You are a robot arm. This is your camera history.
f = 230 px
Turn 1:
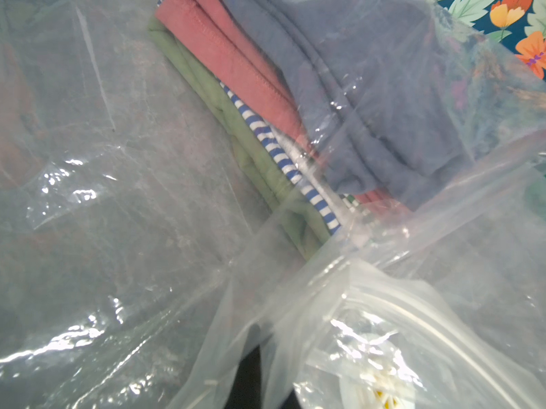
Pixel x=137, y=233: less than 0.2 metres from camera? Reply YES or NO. YES.
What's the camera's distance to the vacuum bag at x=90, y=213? 0.141 metres.
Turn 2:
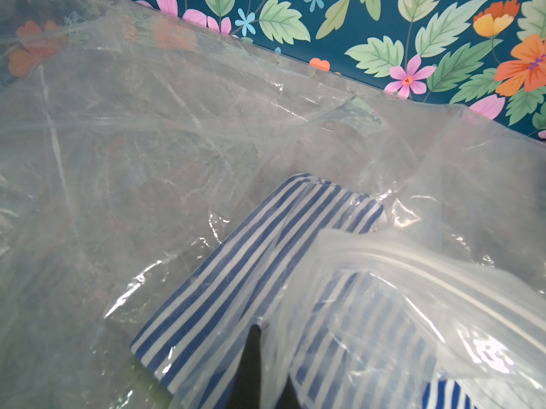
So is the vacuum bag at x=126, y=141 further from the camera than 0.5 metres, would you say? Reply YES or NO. NO.
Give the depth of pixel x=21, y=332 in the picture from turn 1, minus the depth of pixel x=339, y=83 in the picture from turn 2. -0.223 metres.
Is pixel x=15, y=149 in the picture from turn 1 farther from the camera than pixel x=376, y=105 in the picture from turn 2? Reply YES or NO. NO.
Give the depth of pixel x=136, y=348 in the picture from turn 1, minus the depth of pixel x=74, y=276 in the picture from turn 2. -0.041 metres.
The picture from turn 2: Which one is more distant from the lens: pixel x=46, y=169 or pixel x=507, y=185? Pixel x=507, y=185.
